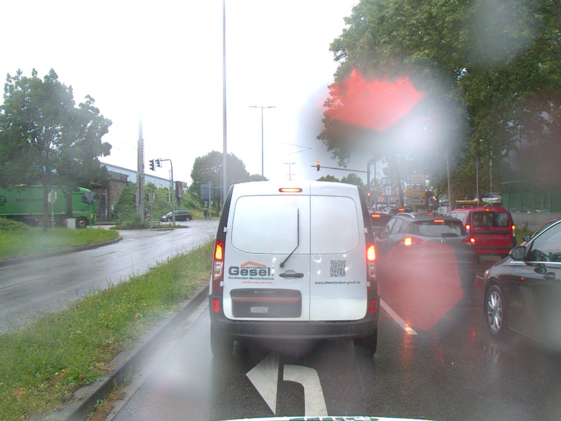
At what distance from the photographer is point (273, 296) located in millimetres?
5462

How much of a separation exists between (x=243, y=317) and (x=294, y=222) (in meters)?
1.00

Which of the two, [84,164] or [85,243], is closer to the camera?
[85,243]

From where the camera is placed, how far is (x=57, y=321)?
261 inches

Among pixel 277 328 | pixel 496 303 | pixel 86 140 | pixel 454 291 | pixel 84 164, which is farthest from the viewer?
pixel 86 140

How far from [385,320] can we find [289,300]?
0.94 metres

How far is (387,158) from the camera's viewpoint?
47.2 meters

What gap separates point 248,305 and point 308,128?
173 centimetres

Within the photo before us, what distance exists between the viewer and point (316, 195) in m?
5.54

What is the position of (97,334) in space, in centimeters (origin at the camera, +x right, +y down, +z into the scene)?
(-193, 124, 606)

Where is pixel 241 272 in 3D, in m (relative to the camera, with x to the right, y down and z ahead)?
(-0.38, 0.57, 5.47)

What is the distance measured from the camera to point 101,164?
110 ft

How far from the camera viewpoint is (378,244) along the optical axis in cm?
547

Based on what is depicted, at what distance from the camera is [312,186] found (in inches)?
218

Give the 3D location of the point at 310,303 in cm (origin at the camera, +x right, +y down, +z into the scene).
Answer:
(29, 85, 543)

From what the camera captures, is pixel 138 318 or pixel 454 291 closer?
pixel 138 318

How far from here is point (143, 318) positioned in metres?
7.12

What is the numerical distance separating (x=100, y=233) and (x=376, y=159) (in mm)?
27601

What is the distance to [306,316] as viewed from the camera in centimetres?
544

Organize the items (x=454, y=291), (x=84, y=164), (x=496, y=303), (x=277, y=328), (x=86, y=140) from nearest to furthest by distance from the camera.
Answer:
(x=277, y=328) → (x=496, y=303) → (x=454, y=291) → (x=84, y=164) → (x=86, y=140)

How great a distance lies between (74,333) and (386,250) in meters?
3.31

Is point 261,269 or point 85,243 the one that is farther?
point 85,243

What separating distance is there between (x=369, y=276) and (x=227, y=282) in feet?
4.54
